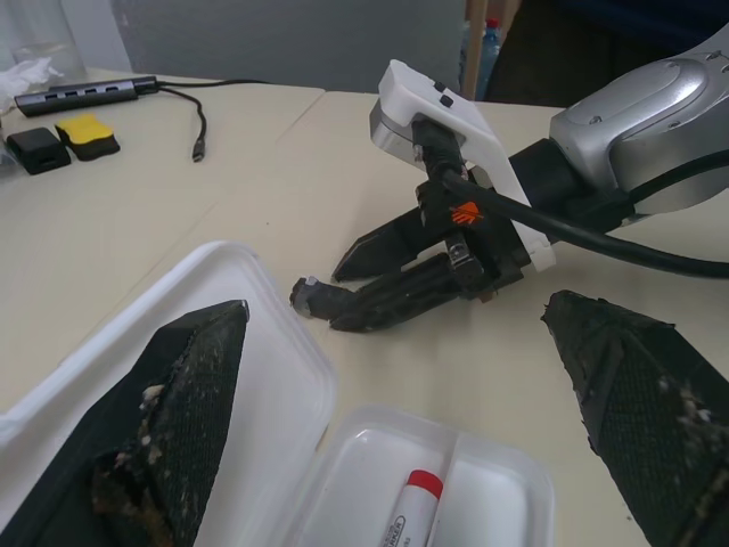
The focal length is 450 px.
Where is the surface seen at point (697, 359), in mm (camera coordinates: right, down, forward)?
(50, 12, 67)

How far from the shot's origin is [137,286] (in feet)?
0.920

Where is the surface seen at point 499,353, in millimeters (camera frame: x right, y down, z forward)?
(70, 40, 233)

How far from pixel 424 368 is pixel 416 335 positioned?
22 mm

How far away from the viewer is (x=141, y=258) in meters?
0.303

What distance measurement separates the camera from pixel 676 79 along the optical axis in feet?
0.586

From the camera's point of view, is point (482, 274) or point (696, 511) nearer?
point (696, 511)

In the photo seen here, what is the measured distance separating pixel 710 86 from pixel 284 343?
19.2 cm

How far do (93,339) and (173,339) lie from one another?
5.8 centimetres

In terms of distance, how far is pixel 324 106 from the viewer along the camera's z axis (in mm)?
510

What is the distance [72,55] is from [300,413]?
62.7cm

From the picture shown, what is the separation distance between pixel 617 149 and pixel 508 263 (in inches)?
2.53

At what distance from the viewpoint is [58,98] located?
1.688 ft

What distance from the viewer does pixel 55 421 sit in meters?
0.108

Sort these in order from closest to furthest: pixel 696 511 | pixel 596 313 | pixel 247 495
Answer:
pixel 696 511, pixel 596 313, pixel 247 495

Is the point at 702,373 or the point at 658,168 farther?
the point at 658,168

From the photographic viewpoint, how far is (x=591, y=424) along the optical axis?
84mm

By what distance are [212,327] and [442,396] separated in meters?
0.155

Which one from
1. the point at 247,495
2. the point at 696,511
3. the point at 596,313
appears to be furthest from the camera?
the point at 247,495

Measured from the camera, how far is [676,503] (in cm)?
6.3

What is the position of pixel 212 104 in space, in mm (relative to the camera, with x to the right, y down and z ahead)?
(-176, -202, 527)

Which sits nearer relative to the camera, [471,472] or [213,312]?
[213,312]

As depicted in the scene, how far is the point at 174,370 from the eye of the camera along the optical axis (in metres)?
0.067
